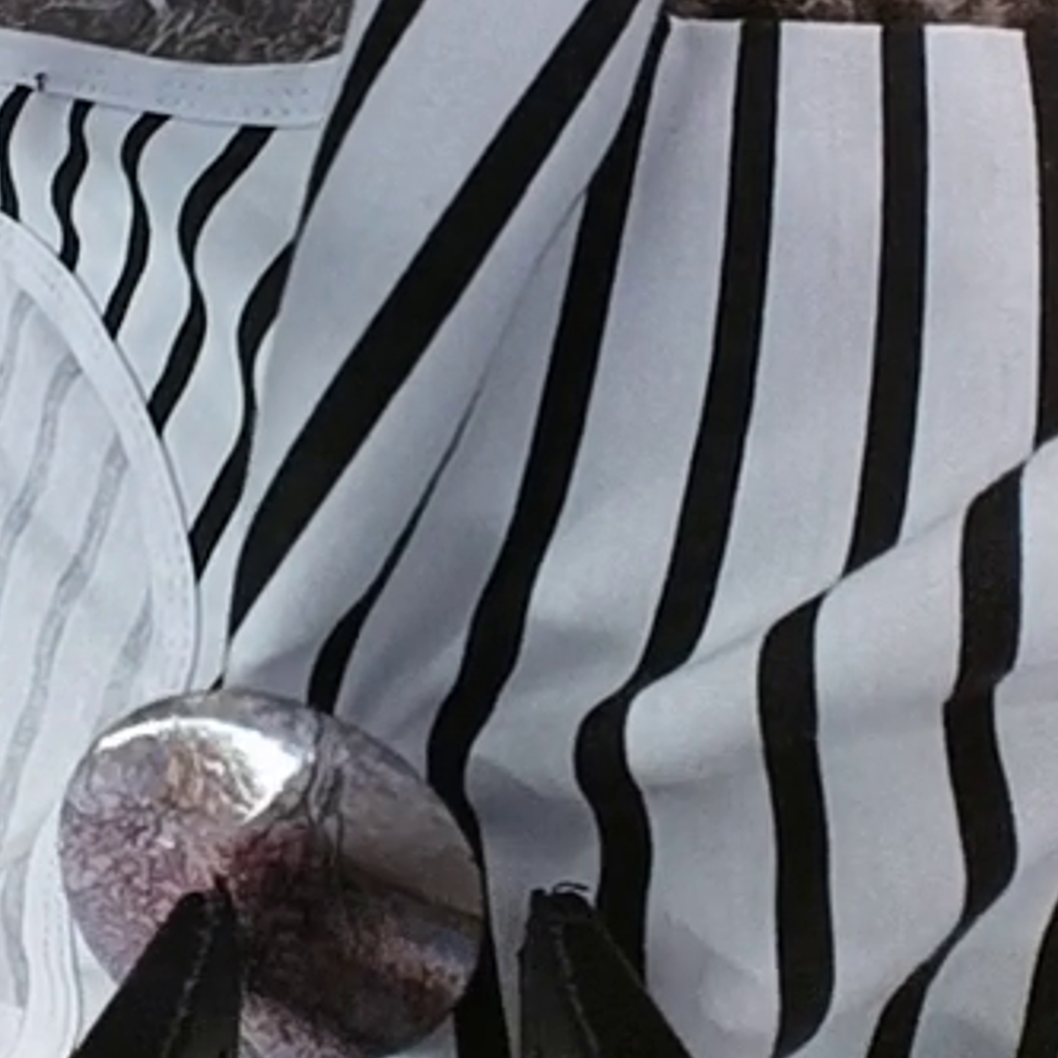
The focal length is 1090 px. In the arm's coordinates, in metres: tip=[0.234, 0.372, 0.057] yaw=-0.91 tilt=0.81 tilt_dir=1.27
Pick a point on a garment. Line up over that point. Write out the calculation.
Garment: at (837, 465)
Spot straight below the gripper: (384, 939)
Error right in the image ~ 0.037 m
Error up in the image ~ 0.046 m
Image right, in the arm's axes = (cos(yaw), sin(yaw)) = (cos(-0.91), sin(-0.91)) = (0.614, -0.790)
Image up, in the arm's axes = (-sin(yaw), cos(yaw)) = (0.790, 0.614)
Move = error right * image right + error up * image up = 0.037 * (0.614, -0.790) + 0.046 * (0.790, 0.614) = (0.059, -0.001) m
New position = tip + move = (0.234, 0.372) + (0.059, -0.001) = (0.293, 0.371) m
Distance to move = sqrt(0.059**2 + (-0.001)**2) = 0.059 m
Lined up before moving (within 0.02 m)? 0.059 >= 0.02, so no
